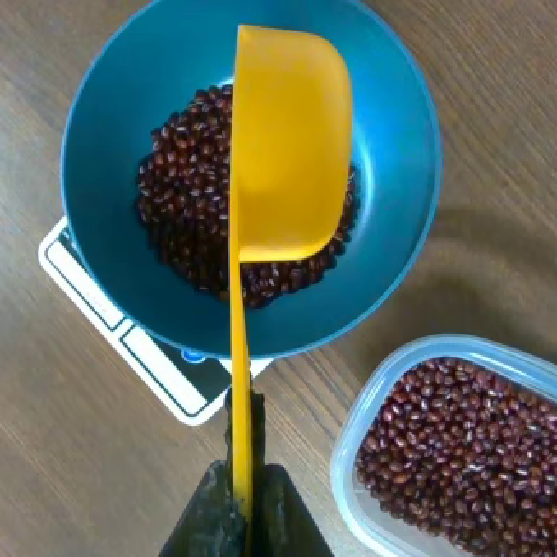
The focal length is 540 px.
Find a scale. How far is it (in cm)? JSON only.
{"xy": [184, 377], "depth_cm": 32.7}
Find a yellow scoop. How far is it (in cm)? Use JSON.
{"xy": [290, 140], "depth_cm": 12.4}
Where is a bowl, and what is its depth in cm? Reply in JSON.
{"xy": [166, 56], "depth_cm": 26.2}
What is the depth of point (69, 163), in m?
0.245
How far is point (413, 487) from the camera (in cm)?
28.5
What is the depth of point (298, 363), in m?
0.334
